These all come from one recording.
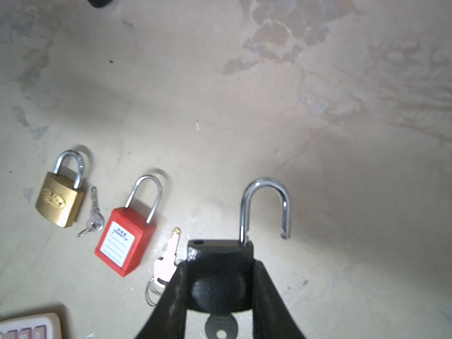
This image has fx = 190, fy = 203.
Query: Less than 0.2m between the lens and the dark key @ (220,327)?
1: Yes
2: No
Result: 1
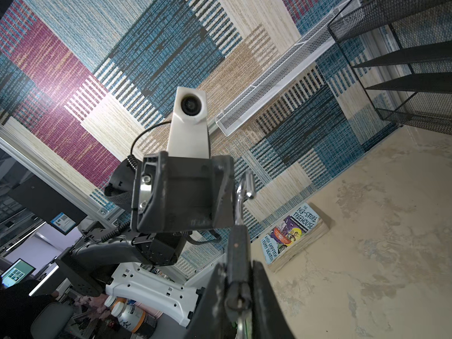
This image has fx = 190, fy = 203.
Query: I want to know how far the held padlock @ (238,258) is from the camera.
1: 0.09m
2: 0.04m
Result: 1
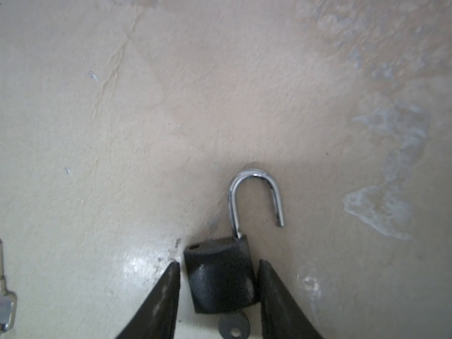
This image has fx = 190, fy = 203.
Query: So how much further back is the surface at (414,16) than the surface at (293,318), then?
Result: 0.03m
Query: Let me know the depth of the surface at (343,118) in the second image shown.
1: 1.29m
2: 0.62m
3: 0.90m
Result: 2
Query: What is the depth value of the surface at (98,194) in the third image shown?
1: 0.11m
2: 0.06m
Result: 1
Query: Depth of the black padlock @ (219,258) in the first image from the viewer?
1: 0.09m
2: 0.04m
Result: 1
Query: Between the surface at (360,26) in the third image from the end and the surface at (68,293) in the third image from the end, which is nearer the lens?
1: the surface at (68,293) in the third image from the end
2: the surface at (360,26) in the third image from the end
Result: 2
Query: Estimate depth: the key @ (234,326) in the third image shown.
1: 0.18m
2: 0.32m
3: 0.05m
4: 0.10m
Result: 4
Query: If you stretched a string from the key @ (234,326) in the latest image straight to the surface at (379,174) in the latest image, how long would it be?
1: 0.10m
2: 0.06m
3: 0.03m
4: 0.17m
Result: 1
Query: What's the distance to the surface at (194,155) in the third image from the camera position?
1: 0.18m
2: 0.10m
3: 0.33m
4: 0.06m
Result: 2
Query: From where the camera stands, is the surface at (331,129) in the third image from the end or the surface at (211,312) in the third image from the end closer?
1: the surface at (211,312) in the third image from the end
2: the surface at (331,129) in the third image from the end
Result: 1
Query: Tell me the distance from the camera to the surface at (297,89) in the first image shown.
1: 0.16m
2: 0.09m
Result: 1
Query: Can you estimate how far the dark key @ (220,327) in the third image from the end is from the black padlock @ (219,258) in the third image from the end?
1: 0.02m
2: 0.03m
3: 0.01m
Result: 2
